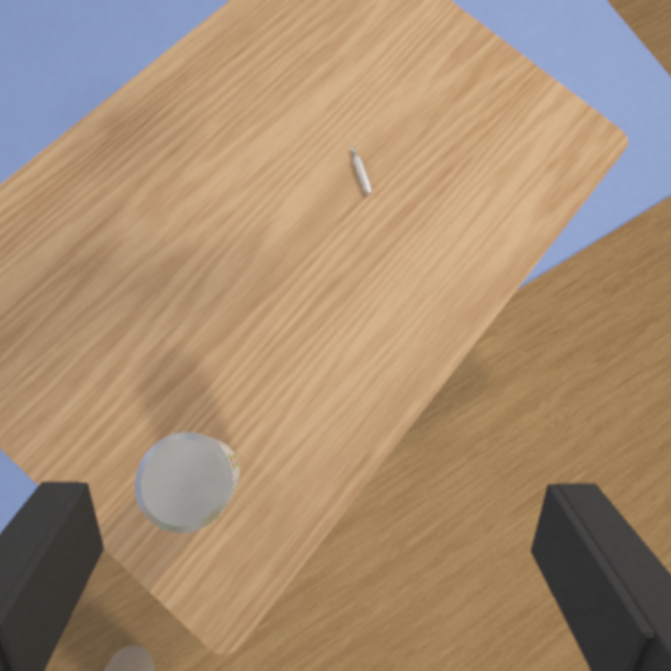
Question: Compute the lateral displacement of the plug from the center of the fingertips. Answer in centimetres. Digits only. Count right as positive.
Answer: 4.6

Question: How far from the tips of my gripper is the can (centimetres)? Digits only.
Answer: 16.8

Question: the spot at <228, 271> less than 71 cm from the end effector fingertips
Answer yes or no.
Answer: Yes

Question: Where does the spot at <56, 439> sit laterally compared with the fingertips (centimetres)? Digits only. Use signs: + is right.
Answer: -20.4

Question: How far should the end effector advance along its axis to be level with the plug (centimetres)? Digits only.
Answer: 40.0

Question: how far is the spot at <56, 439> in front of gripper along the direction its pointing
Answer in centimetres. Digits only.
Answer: 22.8

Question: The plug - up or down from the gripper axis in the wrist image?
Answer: up

